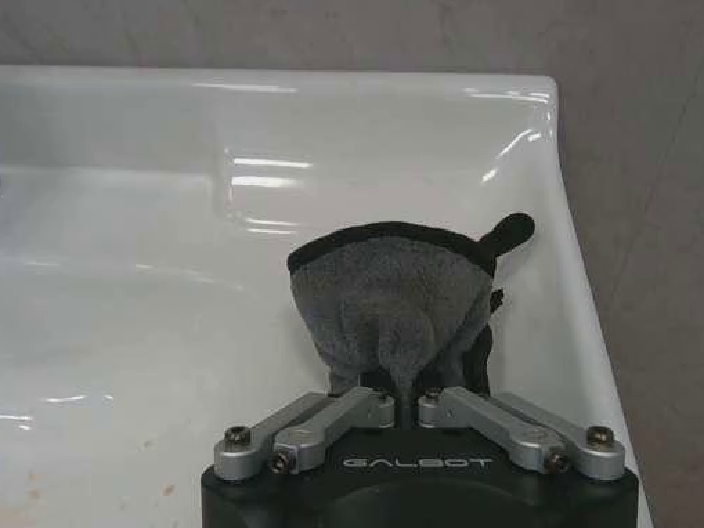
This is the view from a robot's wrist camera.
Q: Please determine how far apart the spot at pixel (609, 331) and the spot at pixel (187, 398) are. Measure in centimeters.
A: The distance is about 37.6 centimeters.
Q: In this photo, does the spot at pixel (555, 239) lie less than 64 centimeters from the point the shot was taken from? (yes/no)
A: Yes.
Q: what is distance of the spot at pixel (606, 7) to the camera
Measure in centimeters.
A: It's roughly 30.9 centimeters from the lens.
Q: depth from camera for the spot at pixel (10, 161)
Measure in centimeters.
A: Roughly 40.9 centimeters.
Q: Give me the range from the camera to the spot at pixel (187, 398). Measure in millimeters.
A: 350 millimeters or so.
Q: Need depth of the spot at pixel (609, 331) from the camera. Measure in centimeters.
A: About 49.6 centimeters.
